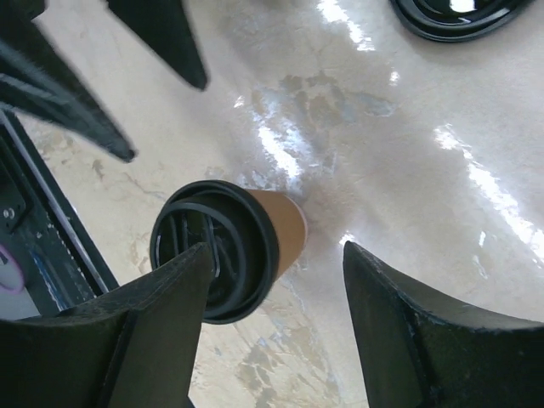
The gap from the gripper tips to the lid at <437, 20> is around 0.170 m.
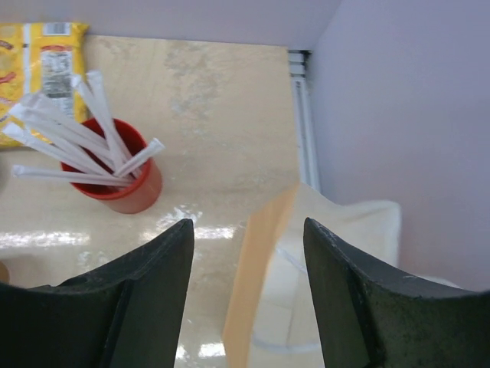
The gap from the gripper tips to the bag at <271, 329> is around 0.421 m.
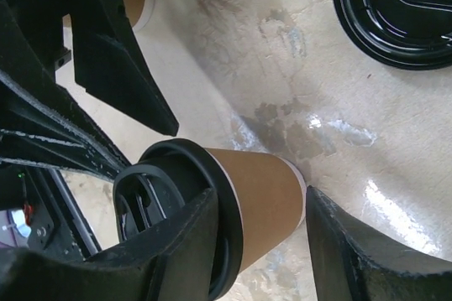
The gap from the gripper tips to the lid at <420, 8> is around 0.121 m.
